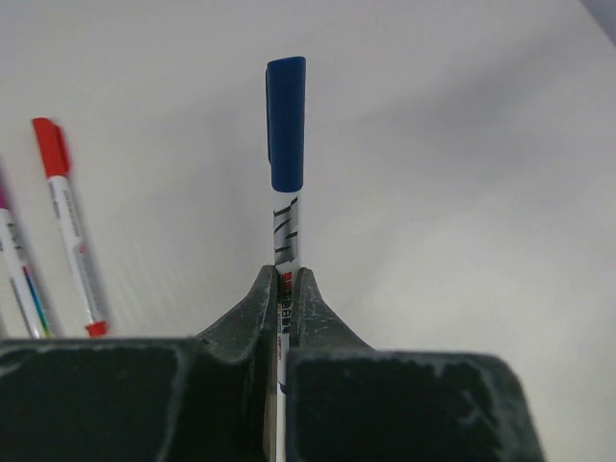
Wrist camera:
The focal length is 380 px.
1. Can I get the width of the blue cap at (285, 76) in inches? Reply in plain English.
The blue cap at (285, 76) measures 0.4 inches across.
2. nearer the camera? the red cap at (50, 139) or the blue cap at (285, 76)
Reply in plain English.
The red cap at (50, 139) and the blue cap at (285, 76) differ in depth, and the closer of them is the blue cap.
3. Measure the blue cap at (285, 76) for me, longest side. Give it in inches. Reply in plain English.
The actual length of the blue cap at (285, 76) is close to 1.6 inches.
